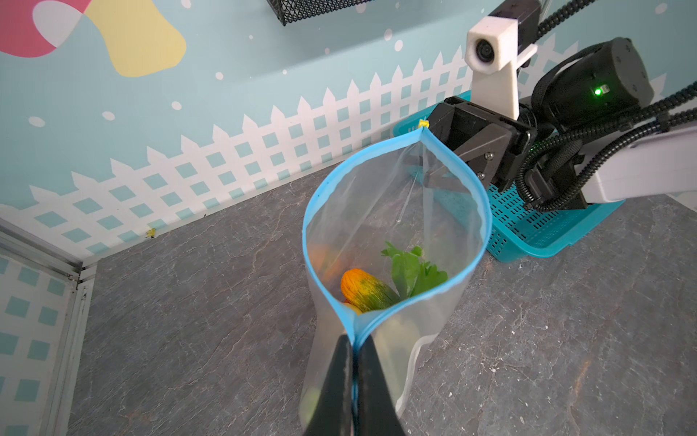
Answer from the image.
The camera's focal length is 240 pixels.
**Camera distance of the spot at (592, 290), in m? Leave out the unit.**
0.404

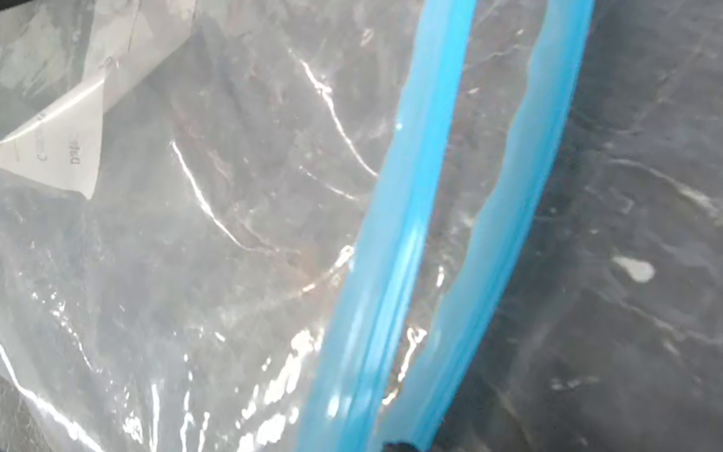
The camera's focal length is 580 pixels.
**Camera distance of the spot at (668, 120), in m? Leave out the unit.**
0.114

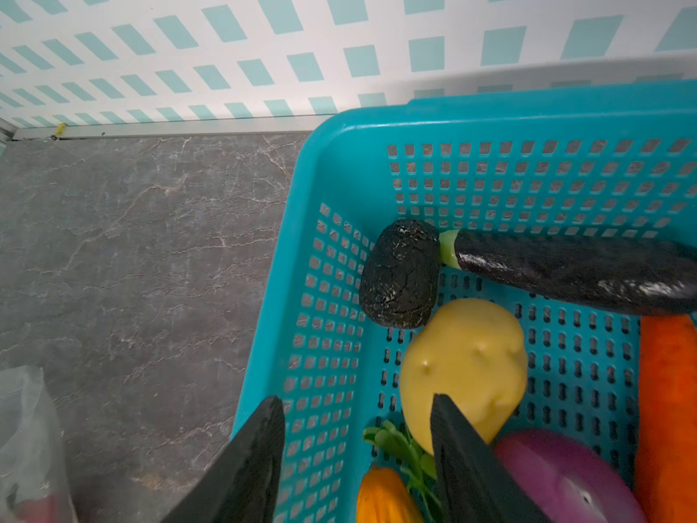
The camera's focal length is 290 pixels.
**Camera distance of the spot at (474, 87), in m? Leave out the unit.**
0.268

